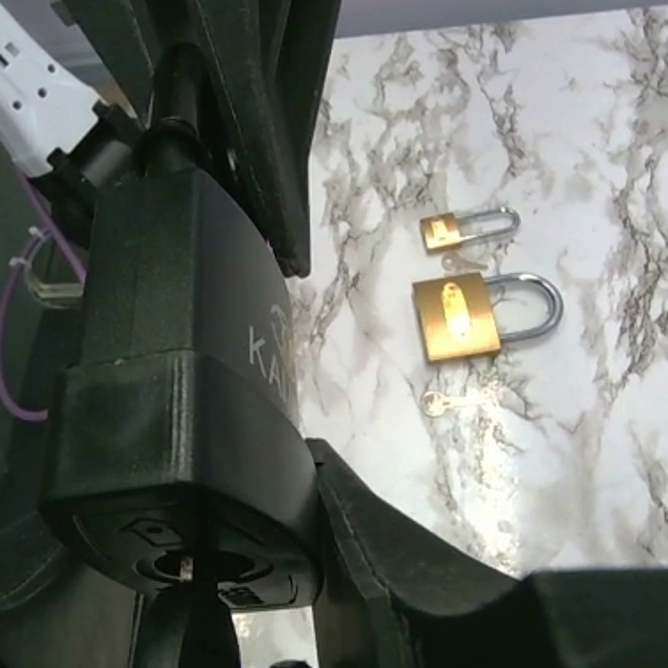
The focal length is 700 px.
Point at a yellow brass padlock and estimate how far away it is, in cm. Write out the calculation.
Location: (456, 309)
Edge pixels: (420, 323), (562, 300)
Span in pixels = √((562 - 420)² + (323 - 300)²) = 144 px
Actual span ≈ 10.3 cm
Depth = focal length × actual span / span in pixels = 700 × 10.3 / 144 = 50.1 cm
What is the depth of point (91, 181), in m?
0.465
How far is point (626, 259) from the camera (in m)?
0.507
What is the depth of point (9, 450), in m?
0.544
